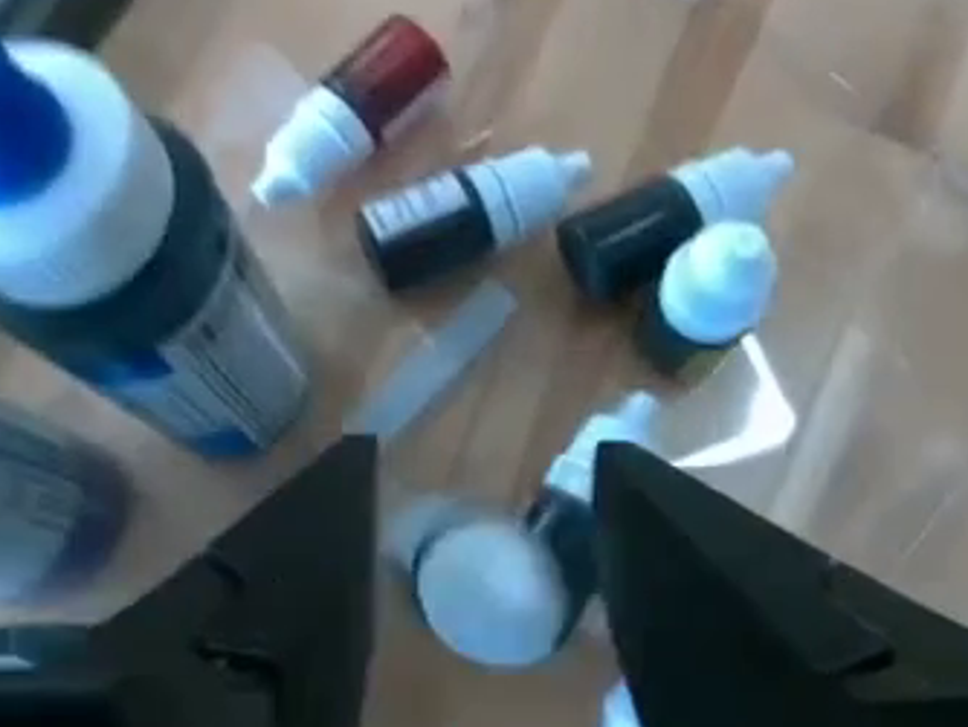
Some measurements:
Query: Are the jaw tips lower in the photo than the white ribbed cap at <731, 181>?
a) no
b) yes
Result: b) yes
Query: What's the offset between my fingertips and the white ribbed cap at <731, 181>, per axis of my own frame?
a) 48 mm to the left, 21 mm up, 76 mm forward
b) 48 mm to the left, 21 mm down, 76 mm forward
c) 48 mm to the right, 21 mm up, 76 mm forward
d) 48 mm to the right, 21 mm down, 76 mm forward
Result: c) 48 mm to the right, 21 mm up, 76 mm forward
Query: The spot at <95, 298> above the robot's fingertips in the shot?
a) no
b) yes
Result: b) yes
